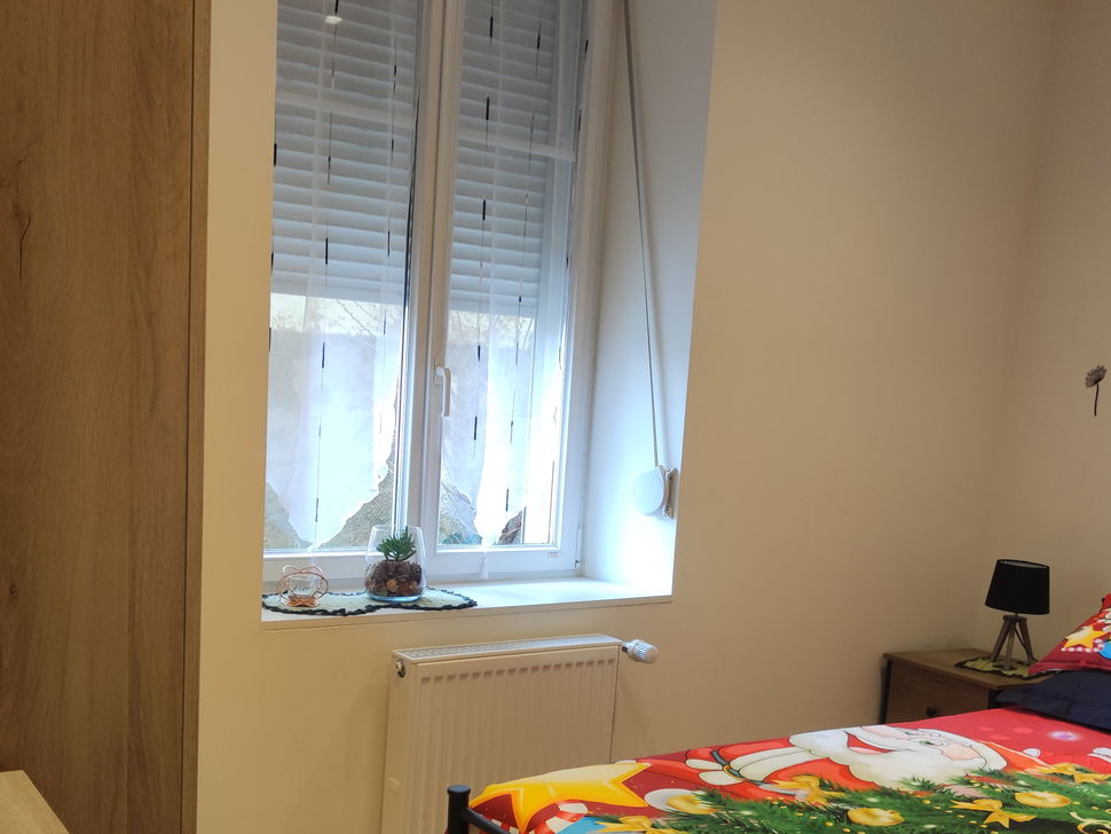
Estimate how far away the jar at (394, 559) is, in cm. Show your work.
Edge pixels: (392, 529), (392, 600)
Real span ≈ 17.0 cm
Apparent span = 600 - 529 = 71 px
Focal length ≈ 1320 px
Depth = focal length × real span / apparent span = 1320 × 17.0 / 71 = 316.1 cm
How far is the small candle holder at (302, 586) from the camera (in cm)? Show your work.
Edge pixels: (277, 586), (328, 586)
Real span ≈ 11.8 cm
Apparent span = 328 - 277 = 51 px
Depth = focal length × real span / apparent span = 1320 × 11.8 / 51 = 305.4 cm
